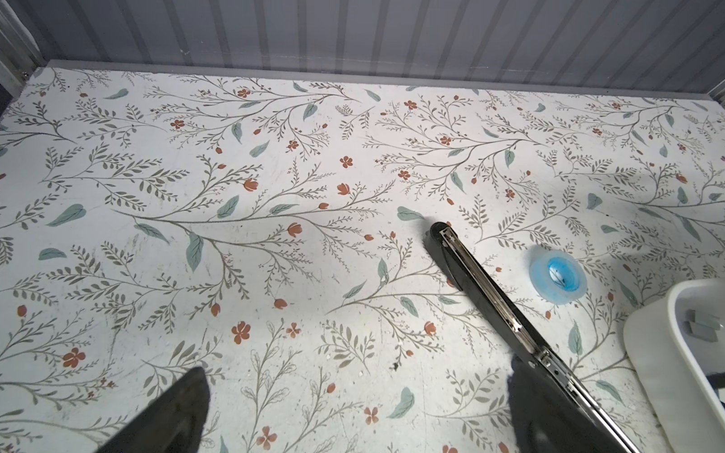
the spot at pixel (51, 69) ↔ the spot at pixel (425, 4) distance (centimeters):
51
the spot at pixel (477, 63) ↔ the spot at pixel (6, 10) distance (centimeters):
65
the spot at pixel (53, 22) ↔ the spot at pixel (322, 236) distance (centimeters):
45
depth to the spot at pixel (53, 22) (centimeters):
38
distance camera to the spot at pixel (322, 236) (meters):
0.33
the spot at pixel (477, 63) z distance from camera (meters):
0.50
